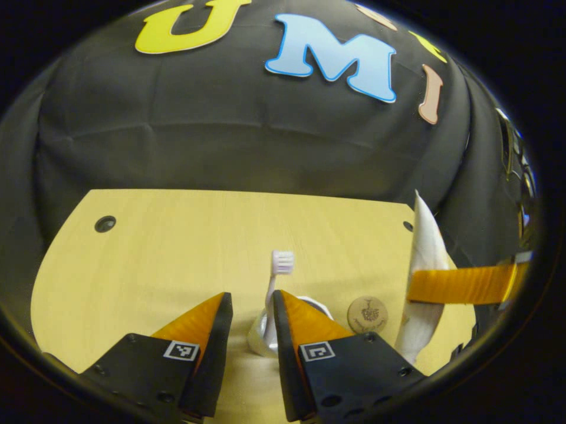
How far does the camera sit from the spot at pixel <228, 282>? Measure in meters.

0.286 m, roughly.

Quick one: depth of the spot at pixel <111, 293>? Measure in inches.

It's about 7.3 in away.

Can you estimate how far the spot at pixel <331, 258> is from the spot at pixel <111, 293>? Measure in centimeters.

~43.8 cm

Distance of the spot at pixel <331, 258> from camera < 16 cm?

no

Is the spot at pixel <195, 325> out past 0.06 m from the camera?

yes

